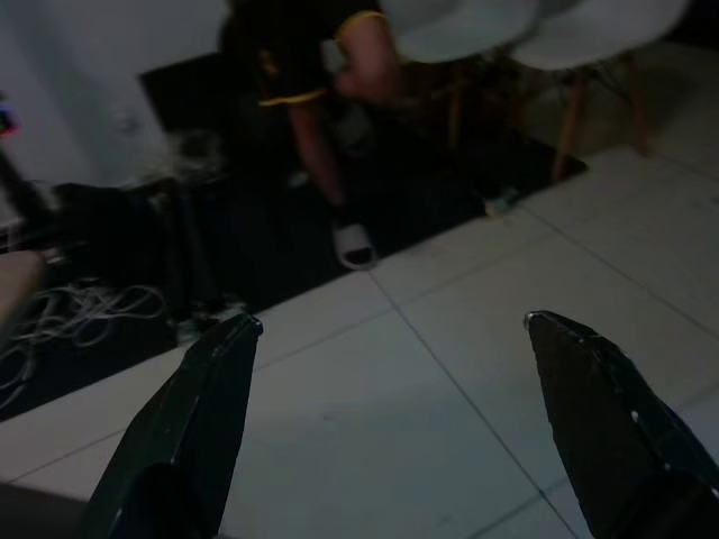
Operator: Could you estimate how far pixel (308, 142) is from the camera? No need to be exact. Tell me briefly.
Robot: 127 cm from the camera.
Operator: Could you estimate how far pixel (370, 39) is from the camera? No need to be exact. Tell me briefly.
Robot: 94 cm from the camera.
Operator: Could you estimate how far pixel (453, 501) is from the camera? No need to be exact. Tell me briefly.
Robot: 91 cm from the camera.
